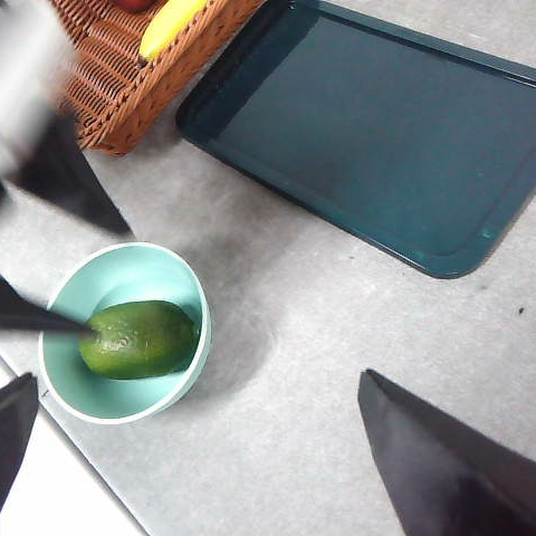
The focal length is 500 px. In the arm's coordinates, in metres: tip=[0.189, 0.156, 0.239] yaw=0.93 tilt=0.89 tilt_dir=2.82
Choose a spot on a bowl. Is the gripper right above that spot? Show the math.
Bowl: at (125, 275)
Spot straight below the gripper: (328, 465)
Error right in the picture ≈ -0.129 m
Error up in the picture ≈ 0.131 m
Picture right, in the arm's axes = (cos(yaw), sin(yaw)) = (cos(0.93), sin(0.93)) = (0.598, 0.802)
Picture up, in the arm's axes = (-sin(yaw), cos(yaw)) = (-0.802, 0.598)
Move = error right × picture right + error up × picture up = -0.129 × (0.598, 0.802) + 0.131 × (-0.802, 0.598) = (-0.182, -0.025) m
Goal = tip + move = (0.189, 0.156) + (-0.182, -0.025) = (0.007, 0.131) m
Length of the move = √((-0.182)² + (-0.025)²) = 0.184 m
Lined up (within 0.02 m)? 0.184 ≥ 0.02, so no
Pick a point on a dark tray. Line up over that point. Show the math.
Dark tray: at (370, 134)
Spot straight below the gripper: (328, 465)
Error right in the picture ≈ 0.057 m
Error up in the picture ≈ 0.227 m
Picture right, in the arm's axes = (cos(yaw), sin(yaw)) = (cos(0.93), sin(0.93)) = (0.598, 0.802)
Picture up, in the arm's axes = (-sin(yaw), cos(yaw)) = (-0.802, 0.598)
Move = error right × picture right + error up × picture up = 0.057 × (0.598, 0.802) + 0.227 × (-0.802, 0.598) = (-0.148, 0.181) m
Goal = tip + move = (0.189, 0.156) + (-0.148, 0.181) = (0.041, 0.337) m
Length of the move = √((-0.148)² + 0.181²) = 0.234 m
Lined up to begin with (within 0.02 m)? 0.234 ≥ 0.02, so no
